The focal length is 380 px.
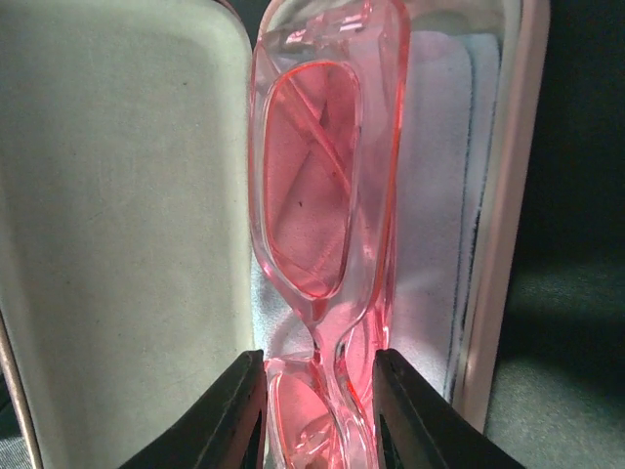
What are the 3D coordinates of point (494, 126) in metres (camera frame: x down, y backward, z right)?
(-0.021, -0.074, 0.036)

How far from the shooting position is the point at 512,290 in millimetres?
85

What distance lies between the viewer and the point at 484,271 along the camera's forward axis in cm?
8.4

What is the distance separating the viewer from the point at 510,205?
77 mm

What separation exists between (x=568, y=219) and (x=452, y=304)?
0.103 feet

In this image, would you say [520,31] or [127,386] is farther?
[127,386]

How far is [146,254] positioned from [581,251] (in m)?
0.11

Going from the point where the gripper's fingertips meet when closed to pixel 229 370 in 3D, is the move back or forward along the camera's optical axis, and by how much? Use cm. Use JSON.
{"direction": "back", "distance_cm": 1.8}

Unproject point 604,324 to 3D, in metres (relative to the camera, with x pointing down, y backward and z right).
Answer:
(0.018, -0.075, 0.059)

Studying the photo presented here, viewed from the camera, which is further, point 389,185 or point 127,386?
point 127,386

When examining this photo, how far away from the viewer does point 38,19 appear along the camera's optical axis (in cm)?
8.2

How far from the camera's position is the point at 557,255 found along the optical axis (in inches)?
3.06

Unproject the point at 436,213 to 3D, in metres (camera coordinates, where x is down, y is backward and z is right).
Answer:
(-0.005, -0.089, 0.030)

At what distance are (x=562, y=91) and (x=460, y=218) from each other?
0.100ft

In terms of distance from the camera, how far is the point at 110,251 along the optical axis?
0.10 meters

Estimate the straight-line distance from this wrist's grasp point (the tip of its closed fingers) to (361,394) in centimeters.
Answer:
1.8

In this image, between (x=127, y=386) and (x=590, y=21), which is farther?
(x=127, y=386)

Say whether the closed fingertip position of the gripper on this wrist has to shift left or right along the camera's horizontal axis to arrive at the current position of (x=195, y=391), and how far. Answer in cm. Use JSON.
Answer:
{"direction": "left", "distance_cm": 4.1}

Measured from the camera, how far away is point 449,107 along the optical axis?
0.265 feet

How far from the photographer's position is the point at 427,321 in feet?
0.32

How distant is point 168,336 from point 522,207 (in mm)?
105

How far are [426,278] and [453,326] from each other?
0.52 inches

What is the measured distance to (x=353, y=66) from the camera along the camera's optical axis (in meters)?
0.09

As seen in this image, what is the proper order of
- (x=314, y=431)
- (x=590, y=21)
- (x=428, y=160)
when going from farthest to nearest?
(x=314, y=431), (x=428, y=160), (x=590, y=21)

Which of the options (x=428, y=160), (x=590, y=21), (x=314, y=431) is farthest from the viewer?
(x=314, y=431)

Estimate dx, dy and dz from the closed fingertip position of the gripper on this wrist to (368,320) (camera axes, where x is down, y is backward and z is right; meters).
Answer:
(-0.011, -0.006, 0.013)

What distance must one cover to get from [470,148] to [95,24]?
0.292ft
